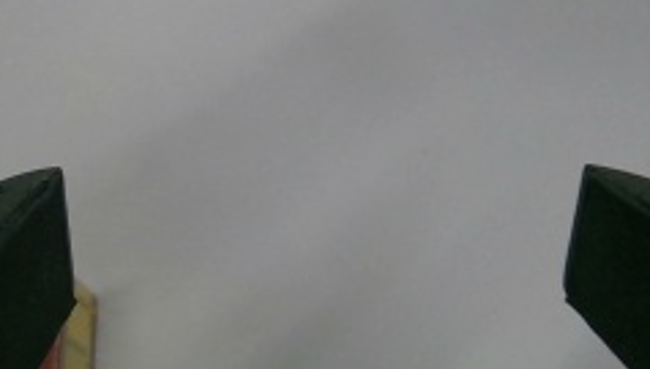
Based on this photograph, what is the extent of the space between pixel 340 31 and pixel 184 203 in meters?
0.087

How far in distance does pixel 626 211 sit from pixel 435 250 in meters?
0.093

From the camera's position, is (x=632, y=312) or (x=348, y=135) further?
(x=348, y=135)

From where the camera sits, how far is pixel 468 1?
0.732ft

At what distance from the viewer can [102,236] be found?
18.2cm

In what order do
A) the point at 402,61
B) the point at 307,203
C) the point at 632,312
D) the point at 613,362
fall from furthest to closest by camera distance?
the point at 402,61 → the point at 307,203 → the point at 613,362 → the point at 632,312

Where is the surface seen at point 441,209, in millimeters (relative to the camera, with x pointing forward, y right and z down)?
(182, 34, 7)

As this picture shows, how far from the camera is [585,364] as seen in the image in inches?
6.28

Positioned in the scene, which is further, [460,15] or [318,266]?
[460,15]

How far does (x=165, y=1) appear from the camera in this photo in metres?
0.232

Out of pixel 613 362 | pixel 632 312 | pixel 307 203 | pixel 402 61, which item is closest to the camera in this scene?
pixel 632 312

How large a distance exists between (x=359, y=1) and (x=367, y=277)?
4.32 inches

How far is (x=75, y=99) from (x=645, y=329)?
0.625 ft

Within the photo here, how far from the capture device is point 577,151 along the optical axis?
19.0 centimetres

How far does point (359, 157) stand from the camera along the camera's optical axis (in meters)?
0.192

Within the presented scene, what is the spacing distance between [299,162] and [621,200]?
0.117 metres

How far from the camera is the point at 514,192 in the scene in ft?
0.604

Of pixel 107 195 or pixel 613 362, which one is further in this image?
pixel 107 195

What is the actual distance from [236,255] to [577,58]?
0.430ft

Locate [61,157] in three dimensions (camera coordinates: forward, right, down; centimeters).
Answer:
(19.7, -9.2, -0.9)

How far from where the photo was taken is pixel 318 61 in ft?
0.697

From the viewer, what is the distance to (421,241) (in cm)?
17.7

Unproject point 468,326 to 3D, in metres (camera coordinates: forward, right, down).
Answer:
(0.165, 0.037, 0.038)
